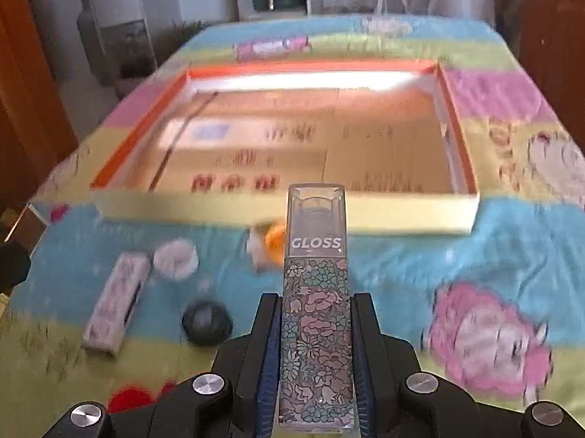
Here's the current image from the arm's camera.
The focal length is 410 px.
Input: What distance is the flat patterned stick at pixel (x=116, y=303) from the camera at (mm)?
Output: About 238 mm
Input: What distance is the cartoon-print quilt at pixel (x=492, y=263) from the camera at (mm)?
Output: About 251 mm
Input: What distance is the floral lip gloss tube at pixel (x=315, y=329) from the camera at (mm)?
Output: About 105 mm
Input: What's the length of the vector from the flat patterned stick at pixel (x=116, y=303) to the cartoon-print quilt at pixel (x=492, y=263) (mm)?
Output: About 249 mm
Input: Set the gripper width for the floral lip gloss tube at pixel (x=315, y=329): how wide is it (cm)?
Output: About 1.9 cm
